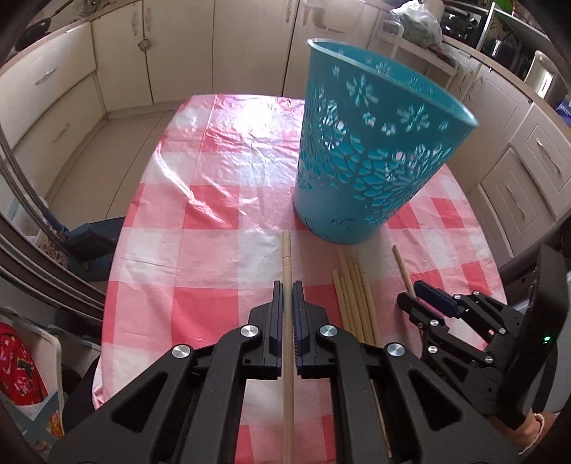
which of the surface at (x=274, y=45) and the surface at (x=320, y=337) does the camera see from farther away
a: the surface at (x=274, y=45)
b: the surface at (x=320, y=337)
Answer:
a
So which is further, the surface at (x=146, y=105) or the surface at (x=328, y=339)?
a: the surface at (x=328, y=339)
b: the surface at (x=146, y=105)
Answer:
b
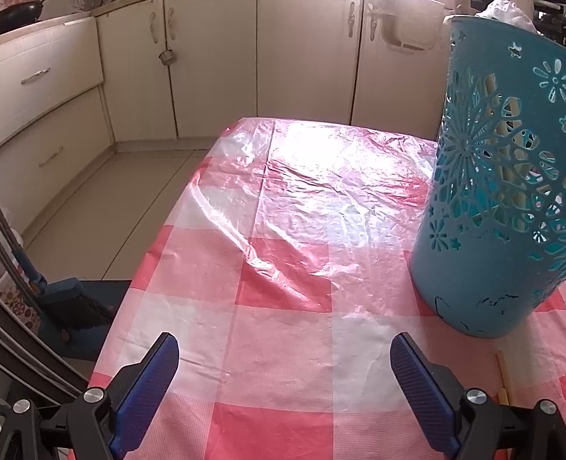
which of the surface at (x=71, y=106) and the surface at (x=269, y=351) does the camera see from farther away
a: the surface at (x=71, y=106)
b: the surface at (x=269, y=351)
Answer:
a
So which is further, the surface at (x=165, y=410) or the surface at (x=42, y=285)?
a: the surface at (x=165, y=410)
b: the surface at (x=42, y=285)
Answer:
b
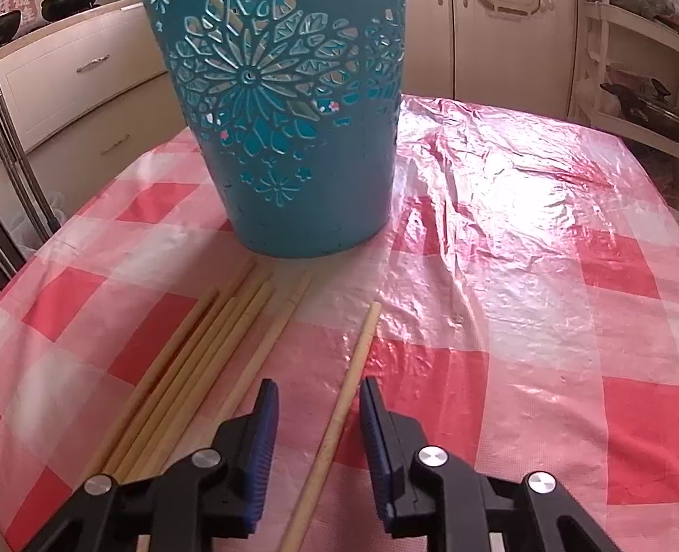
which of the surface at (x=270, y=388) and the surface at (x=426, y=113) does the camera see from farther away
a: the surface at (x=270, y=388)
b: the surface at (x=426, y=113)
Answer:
b
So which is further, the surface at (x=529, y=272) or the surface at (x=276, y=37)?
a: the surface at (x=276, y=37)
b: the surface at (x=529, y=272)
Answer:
b
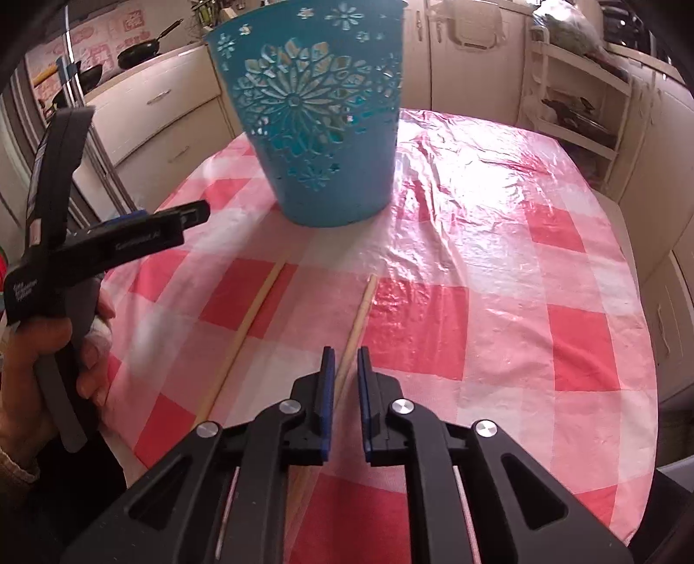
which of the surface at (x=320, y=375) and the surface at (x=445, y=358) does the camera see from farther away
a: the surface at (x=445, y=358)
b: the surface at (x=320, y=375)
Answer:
a
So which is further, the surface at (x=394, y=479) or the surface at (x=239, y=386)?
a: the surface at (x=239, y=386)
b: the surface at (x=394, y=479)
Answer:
a
